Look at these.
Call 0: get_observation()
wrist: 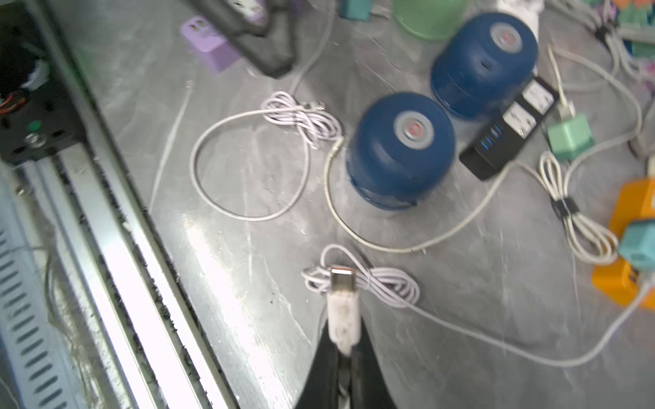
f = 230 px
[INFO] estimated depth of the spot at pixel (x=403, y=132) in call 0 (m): 0.171
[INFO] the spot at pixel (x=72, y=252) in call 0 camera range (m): 0.227
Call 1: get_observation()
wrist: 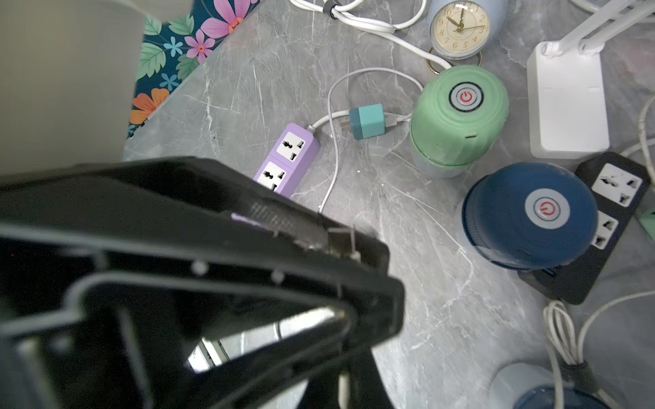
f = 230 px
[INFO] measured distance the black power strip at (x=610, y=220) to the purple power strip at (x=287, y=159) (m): 0.370
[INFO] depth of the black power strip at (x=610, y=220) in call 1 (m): 0.234
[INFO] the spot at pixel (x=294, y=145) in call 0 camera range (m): 0.283
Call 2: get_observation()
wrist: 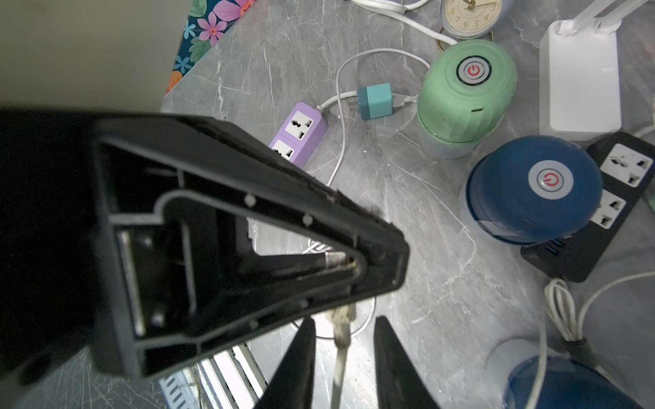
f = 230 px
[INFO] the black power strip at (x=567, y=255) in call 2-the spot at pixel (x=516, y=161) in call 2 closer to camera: spot at pixel (x=516, y=161) in call 2
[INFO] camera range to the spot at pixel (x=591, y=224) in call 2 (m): 0.234
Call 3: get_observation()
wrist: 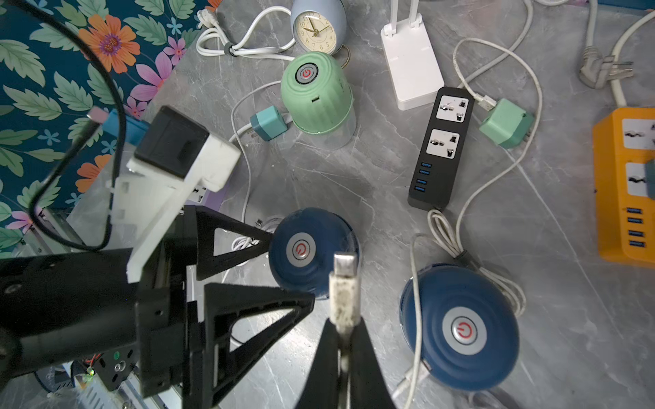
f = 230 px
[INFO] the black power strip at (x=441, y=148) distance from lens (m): 0.291
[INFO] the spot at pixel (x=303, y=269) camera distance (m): 0.214
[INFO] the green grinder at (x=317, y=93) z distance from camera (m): 0.262
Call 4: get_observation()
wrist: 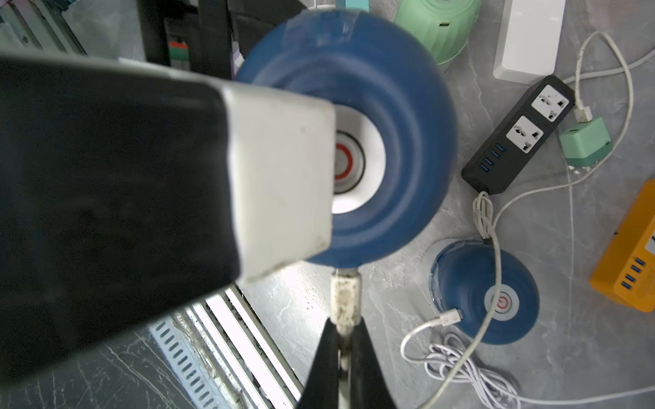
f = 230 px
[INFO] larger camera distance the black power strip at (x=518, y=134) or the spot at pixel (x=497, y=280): black power strip at (x=518, y=134)
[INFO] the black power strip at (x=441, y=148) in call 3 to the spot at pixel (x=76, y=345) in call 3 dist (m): 0.348
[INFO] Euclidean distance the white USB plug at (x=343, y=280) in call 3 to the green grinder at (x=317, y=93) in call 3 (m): 0.232
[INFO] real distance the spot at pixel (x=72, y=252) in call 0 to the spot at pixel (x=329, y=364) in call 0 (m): 0.303
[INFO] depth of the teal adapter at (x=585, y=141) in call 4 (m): 0.281
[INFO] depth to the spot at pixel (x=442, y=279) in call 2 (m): 0.283
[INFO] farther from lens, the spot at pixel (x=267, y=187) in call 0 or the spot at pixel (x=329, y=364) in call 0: spot at pixel (x=267, y=187) in call 0
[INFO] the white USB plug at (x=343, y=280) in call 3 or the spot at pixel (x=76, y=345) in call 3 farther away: spot at pixel (x=76, y=345) in call 3
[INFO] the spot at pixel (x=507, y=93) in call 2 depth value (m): 0.202
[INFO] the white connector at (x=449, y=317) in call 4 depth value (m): 0.206
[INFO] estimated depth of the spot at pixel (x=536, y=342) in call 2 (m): 0.249
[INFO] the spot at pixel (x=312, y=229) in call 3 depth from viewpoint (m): 0.224
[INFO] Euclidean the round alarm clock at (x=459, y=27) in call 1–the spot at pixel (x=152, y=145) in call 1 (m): 0.525
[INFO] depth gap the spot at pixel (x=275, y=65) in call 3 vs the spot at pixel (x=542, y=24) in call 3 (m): 0.116
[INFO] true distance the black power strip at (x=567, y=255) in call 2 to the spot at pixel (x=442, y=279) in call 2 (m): 0.122
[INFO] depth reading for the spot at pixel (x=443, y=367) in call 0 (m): 0.236
